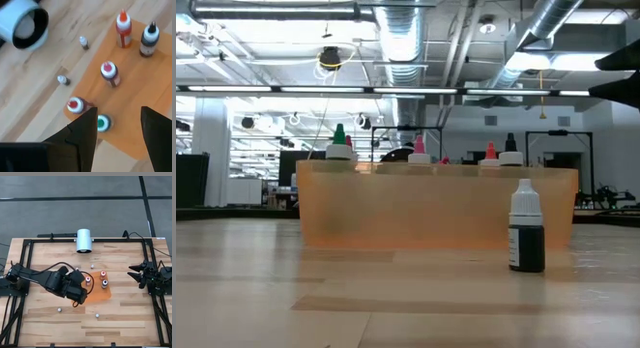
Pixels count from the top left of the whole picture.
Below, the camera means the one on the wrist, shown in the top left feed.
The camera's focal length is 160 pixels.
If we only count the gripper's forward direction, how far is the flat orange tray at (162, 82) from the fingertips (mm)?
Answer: 256mm.
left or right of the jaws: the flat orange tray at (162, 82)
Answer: Right.
